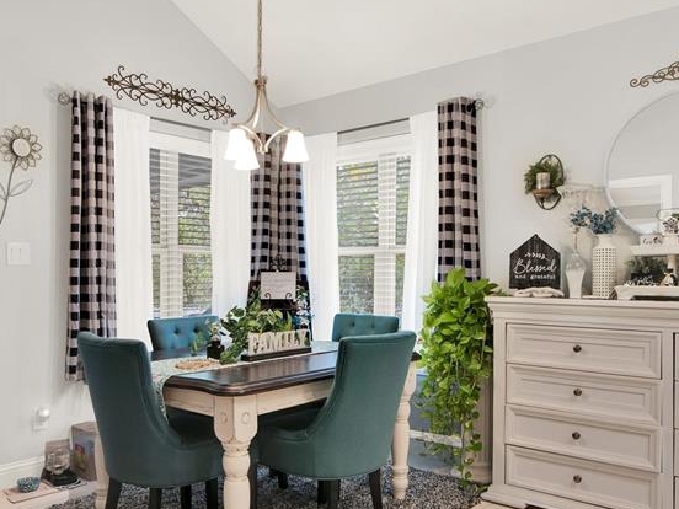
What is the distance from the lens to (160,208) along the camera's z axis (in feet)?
13.2

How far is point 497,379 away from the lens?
128 inches

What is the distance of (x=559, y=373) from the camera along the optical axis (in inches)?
120

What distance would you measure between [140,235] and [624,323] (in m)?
2.83

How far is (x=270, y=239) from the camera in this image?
4592 millimetres

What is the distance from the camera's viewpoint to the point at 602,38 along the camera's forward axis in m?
3.35

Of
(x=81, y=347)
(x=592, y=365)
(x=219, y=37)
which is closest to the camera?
(x=81, y=347)

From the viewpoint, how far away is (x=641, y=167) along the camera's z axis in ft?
10.5

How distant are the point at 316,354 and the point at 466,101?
71.7 inches

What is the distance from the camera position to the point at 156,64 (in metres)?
4.04

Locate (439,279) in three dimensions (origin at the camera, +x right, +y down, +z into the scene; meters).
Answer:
(0.61, 0.16, 3.72)

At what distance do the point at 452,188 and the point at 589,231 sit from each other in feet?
2.69

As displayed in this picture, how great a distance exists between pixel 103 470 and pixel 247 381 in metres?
1.06

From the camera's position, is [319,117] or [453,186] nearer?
[453,186]

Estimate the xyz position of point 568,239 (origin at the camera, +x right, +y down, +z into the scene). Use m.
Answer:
(1.27, -0.08, 3.42)

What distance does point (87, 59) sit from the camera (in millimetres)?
3661

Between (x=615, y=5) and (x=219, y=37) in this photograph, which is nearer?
(x=615, y=5)

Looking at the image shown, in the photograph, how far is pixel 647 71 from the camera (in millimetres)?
3207

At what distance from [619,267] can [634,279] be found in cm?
12

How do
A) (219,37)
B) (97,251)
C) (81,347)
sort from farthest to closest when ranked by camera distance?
(219,37) → (97,251) → (81,347)

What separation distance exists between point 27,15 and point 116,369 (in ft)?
7.57

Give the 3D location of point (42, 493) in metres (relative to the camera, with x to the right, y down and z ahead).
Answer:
(-1.61, 1.30, 3.16)
